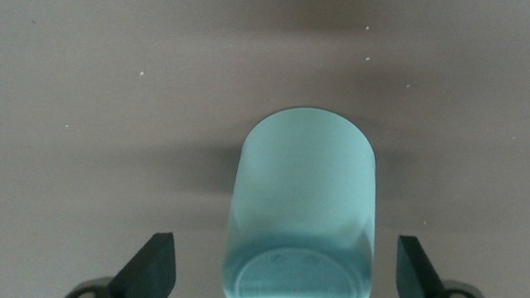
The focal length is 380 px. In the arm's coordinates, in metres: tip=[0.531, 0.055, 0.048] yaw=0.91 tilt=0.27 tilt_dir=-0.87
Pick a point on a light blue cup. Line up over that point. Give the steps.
Light blue cup: at (298, 261)
Going straight down, the gripper lands at: (289, 244)
Gap right in the picture ≈ 0.007 m
Gap up in the picture ≈ 0.019 m (measured in the arm's xy plane; from this camera angle, the point appears below the landing spot)
Picture right, in the arm's axes = (cos(yaw), sin(yaw)) = (cos(0.91), sin(0.91)) = (0.614, 0.790)
Picture up, in the arm's axes = (-sin(yaw), cos(yaw)) = (-0.790, 0.614)
Move = gap right × picture right + gap up × picture up = 0.007 × (0.614, 0.790) + 0.019 × (-0.790, 0.614) = (-0.011, 0.017) m
New position = tip + move = (0.531, 0.055) + (-0.011, 0.017) = (0.520, 0.072) m
Length of the move = √((-0.011)² + 0.017²) = 0.02025 m
Already lined up (within 0.02 m)? 0.02025 ≥ 0.02, so no
